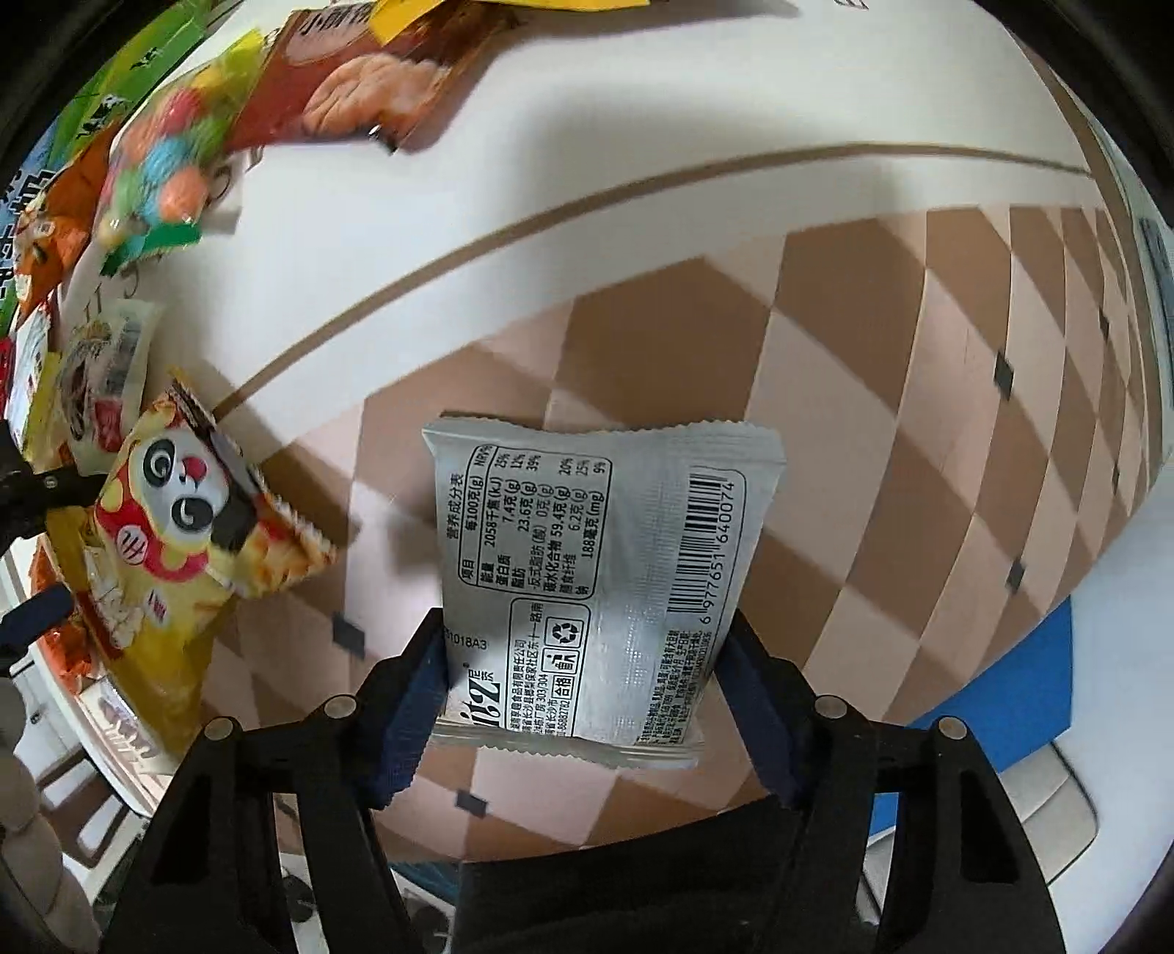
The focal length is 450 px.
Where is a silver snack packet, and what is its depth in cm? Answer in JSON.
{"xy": [599, 557], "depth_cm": 9.1}
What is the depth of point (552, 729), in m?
0.106
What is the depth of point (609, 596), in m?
0.093
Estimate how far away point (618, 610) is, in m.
0.094
